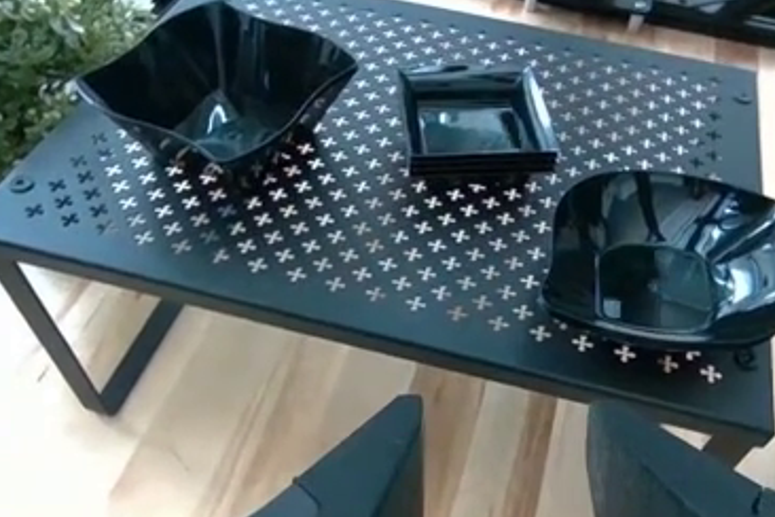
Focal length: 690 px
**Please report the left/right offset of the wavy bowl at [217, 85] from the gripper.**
12.4 cm left

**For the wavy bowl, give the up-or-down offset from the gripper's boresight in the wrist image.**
4.7 cm up

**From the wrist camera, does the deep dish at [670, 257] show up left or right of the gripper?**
right

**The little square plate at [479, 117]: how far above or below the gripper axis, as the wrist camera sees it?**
3.4 cm up

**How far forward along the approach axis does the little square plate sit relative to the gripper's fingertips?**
approximately 22.6 cm

